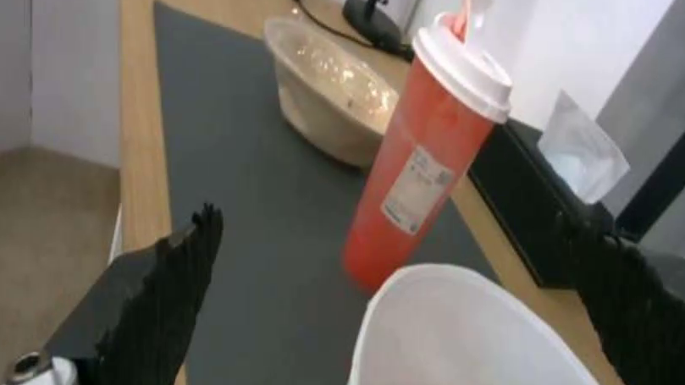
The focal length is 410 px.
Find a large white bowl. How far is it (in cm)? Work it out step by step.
Position in the image: (308, 57)
Edge pixels: (294, 127), (347, 52)
Span in the image = √((347 − 294)² + (127 − 52)²) = 92 px
Actual span ≈ 12.6 cm
Distance from the camera = focal length × actual span ÷ span in the image = 410 × 12.6 ÷ 92 = 56.2 cm
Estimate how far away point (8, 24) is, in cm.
106.8
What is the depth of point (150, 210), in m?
0.345
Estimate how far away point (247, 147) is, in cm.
45.9
